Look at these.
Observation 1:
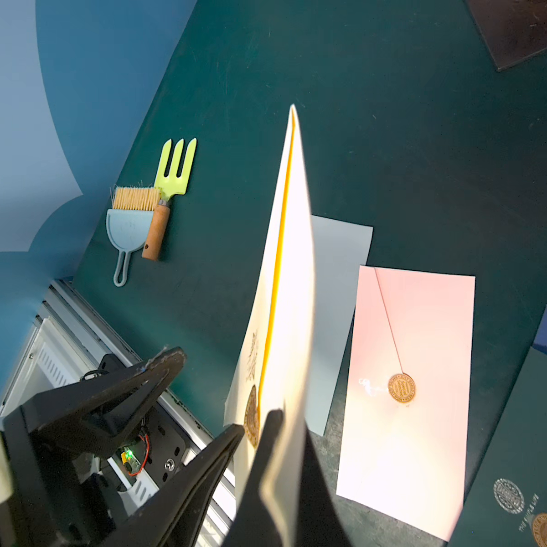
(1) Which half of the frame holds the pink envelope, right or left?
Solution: Right.
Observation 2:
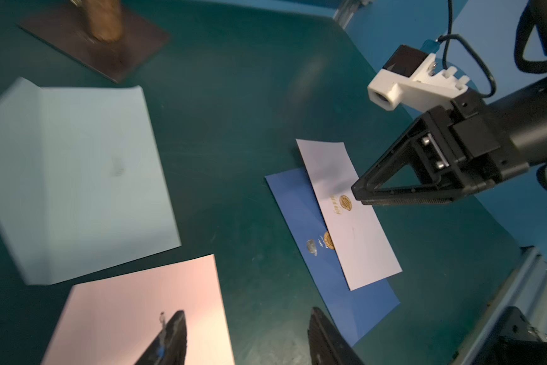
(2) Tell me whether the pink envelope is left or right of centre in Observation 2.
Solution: Left.
